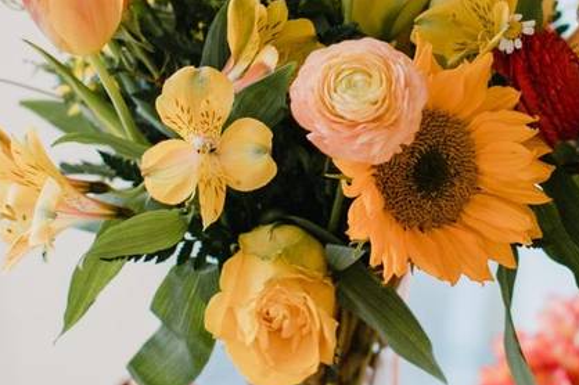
Q: How far does the camera sit from the sunflower at (453, 180)?
A) 31 centimetres B) 17 centimetres C) 57 centimetres D) 106 centimetres
A: D
Q: To grasp the sunflower at (453, 180), what opening width is needed?
A) 12 centimetres B) 8 centimetres
A: A
